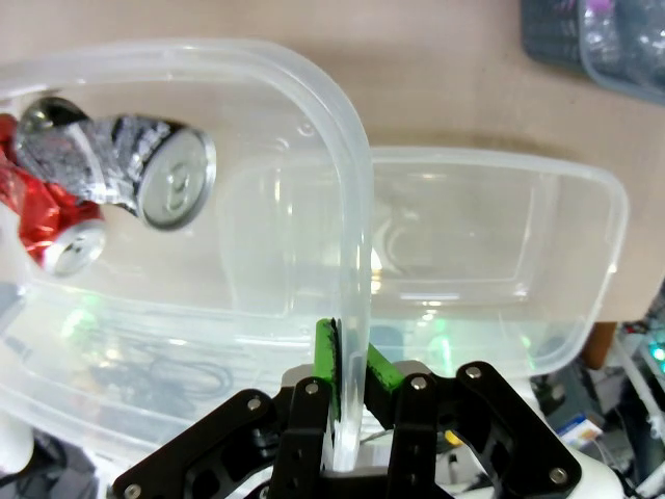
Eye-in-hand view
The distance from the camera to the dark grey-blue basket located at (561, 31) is one hundred ninety millimetres.
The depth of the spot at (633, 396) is one thousand six hundred millimetres.
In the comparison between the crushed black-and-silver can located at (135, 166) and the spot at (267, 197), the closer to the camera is the crushed black-and-silver can located at (135, 166).
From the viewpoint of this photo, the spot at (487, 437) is ninety-three millimetres away.
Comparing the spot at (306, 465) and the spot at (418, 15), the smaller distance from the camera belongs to the spot at (306, 465).
